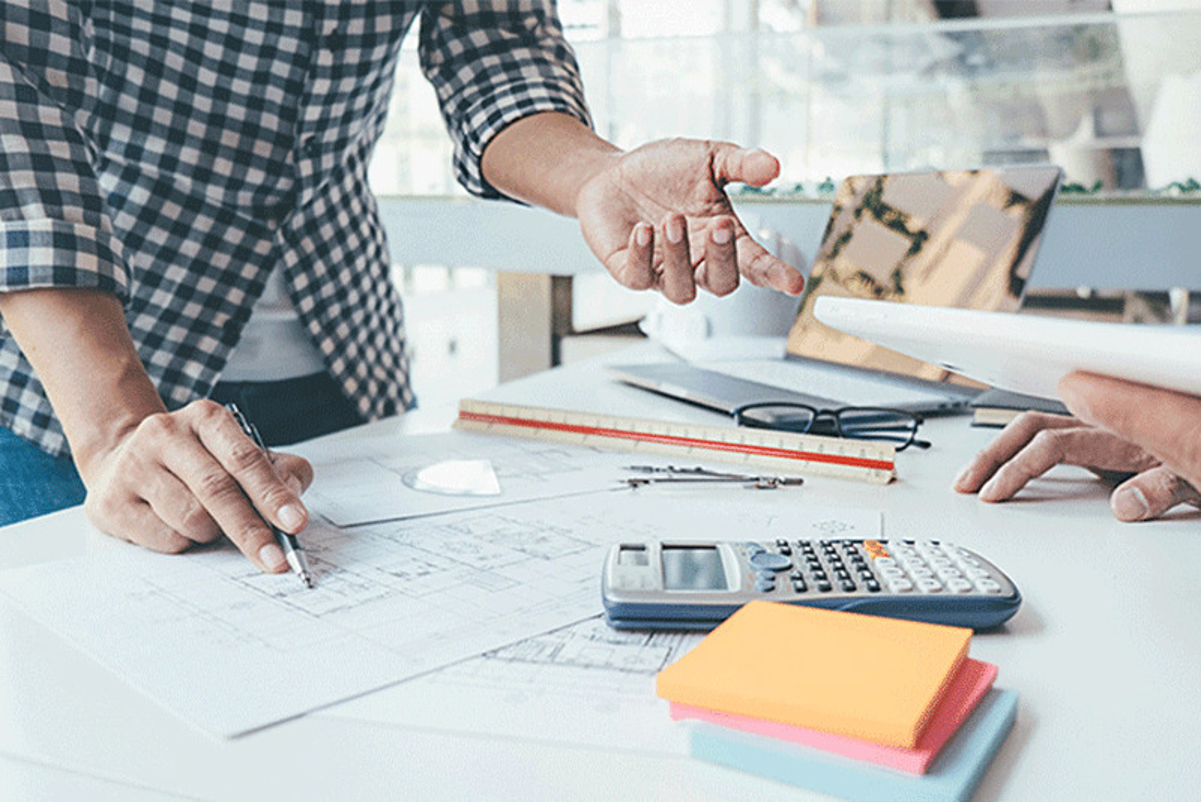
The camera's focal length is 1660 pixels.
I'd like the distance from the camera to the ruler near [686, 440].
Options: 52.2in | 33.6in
33.6in
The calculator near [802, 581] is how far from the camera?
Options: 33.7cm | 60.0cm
60.0cm
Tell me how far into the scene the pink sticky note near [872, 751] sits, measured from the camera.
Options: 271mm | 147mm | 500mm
500mm
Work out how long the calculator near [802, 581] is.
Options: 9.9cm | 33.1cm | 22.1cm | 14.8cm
14.8cm
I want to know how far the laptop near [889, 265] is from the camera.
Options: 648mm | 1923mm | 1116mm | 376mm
1116mm
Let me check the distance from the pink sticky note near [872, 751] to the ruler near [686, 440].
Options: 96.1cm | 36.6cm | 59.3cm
36.6cm
